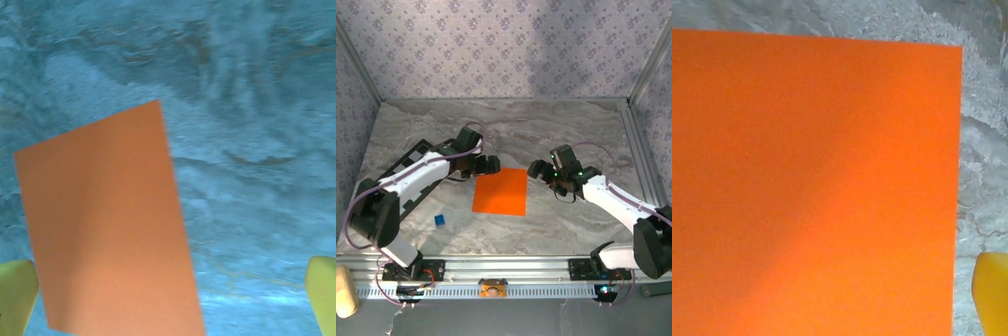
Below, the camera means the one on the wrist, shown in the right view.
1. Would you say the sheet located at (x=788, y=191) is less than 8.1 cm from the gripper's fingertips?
No.
